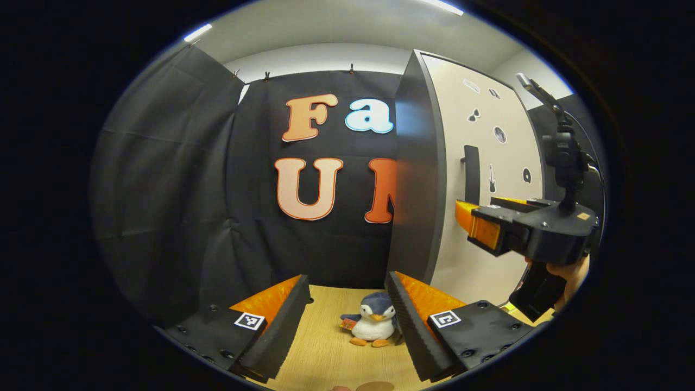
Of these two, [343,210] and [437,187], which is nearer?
[437,187]

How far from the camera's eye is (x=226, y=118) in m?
0.66

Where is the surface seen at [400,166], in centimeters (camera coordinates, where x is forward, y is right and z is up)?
(56.9, 18.7, 11.8)

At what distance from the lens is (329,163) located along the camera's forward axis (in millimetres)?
785

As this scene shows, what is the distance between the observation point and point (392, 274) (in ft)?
0.47

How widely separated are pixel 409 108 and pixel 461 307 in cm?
54.7

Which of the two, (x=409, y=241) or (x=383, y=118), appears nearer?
(x=409, y=241)

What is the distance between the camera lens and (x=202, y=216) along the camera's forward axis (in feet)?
1.79

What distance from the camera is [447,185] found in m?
0.27

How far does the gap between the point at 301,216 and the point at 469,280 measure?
720mm

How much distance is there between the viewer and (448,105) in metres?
0.27

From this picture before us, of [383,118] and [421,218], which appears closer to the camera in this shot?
[421,218]

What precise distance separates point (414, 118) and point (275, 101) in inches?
31.59

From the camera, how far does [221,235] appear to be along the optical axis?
61.9 cm

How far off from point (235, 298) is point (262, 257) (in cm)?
31.3

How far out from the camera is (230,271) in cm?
61.7

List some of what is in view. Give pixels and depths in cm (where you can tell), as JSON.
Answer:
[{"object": "toy penguin", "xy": [373, 325], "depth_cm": 35.7}, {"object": "wooden table", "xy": [325, 353]}]

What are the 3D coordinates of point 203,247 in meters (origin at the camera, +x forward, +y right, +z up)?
(0.520, -0.607, -0.241)
